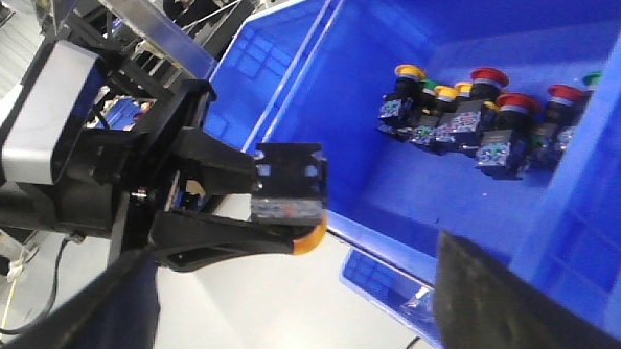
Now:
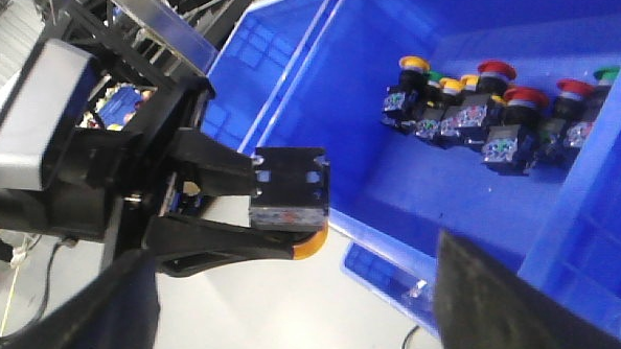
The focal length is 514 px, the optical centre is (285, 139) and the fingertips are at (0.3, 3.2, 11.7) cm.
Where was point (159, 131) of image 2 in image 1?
[163, 131]
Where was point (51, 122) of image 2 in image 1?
[61, 119]
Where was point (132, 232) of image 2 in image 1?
[138, 226]
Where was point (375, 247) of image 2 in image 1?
[373, 247]
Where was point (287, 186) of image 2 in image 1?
[287, 179]
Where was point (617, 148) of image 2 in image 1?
[602, 147]
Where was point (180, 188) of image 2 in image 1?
[183, 187]
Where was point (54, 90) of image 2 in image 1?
[63, 88]
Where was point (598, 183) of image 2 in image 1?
[585, 180]
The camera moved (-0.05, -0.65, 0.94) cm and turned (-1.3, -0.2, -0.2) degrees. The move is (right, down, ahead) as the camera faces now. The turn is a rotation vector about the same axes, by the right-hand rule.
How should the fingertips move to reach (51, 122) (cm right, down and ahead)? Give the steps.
Match in image 1: (61, 119)
Lens distortion: small, but the parallax is too slight for a reliable depth
Depth by eye: about 24.7 cm
Right of the camera = (x - centre x) * depth / focal length = (51 - 285) * 24.7 / 514 = -11.2 cm
Down from the camera = (y - centre y) * depth / focal length = (122 - 139) * 24.7 / 514 = -0.8 cm
Offset = (right, down, depth) - fingertips = (-11.2, -0.8, 24.7) - (0.3, 3.2, 11.7) = (-11.5, -4.0, 13.0) cm
Would the fingertips close on that exact spot? no
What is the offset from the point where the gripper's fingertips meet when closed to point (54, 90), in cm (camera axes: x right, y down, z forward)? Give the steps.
Match in image 1: (63, 88)
Lens distortion: small, but the parallax is too slight for a reliable depth
Depth by eye: about 25.3 cm
Right of the camera = (x - centre x) * depth / focal length = (54 - 285) * 25.3 / 514 = -11.4 cm
Down from the camera = (y - centre y) * depth / focal length = (90 - 139) * 25.3 / 514 = -2.4 cm
Offset = (right, down, depth) - fingertips = (-11.4, -2.4, 25.3) - (0.3, 3.2, 11.7) = (-11.7, -5.6, 13.6) cm
Would the fingertips close on that exact spot? no
